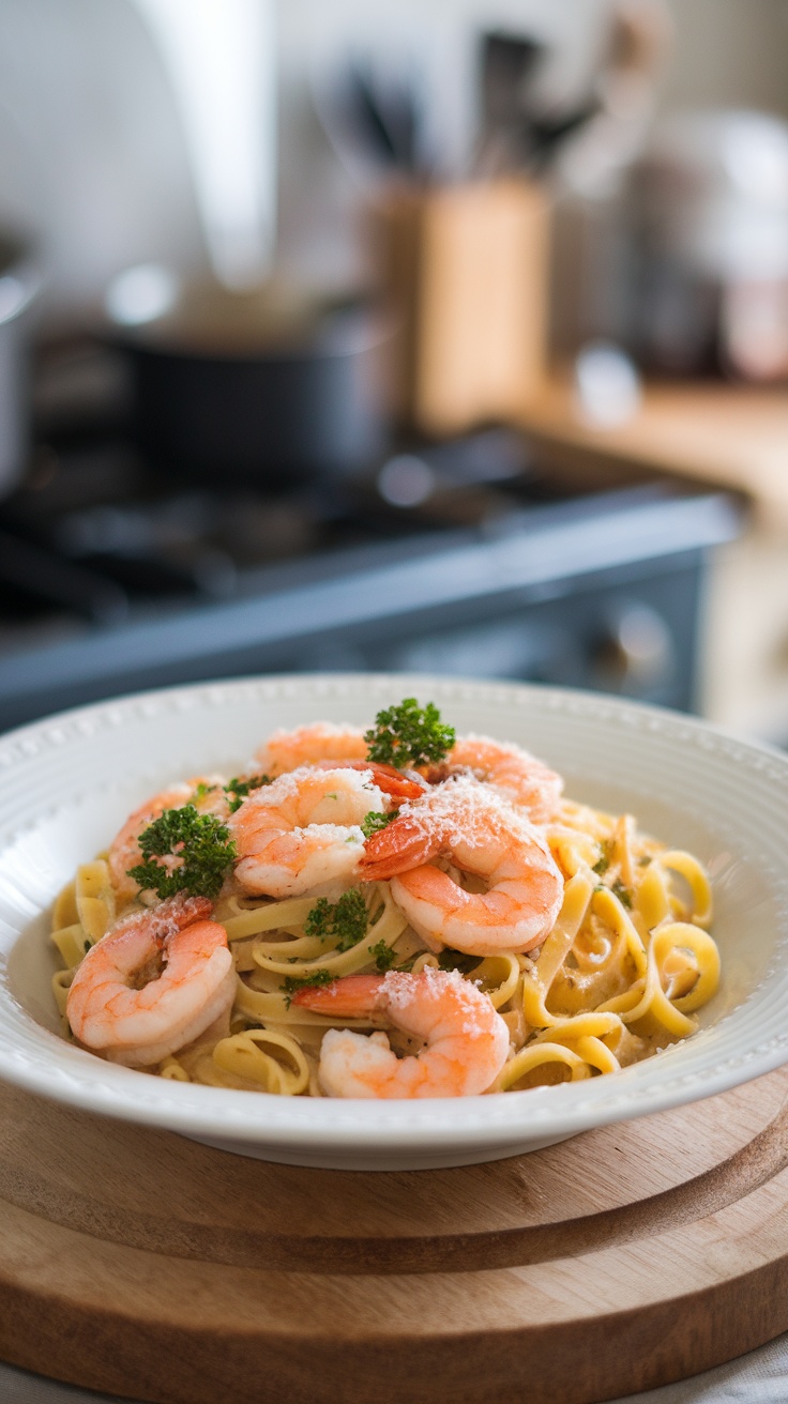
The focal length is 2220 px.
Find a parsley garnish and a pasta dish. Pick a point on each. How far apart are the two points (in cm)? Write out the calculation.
Parsley garnish: pixel (184, 854), depth: about 69.6 cm
Pasta dish: pixel (383, 922), depth: about 69.6 cm
Gap in the image plane: about 6.6 cm
Depth gap = 69.6 - 69.6 = 0.0 cm
Distance = sqrt(gap in the image plane^2 + depth gap^2) = sqrt(6.6^2 + 0.0^2) = 6.6 cm
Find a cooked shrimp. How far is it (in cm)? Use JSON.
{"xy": [419, 1016], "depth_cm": 65.0}
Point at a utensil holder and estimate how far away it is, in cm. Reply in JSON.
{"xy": [465, 300], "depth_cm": 150.2}
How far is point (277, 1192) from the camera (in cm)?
64.6
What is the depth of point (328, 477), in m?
1.295
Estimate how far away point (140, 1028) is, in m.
0.650
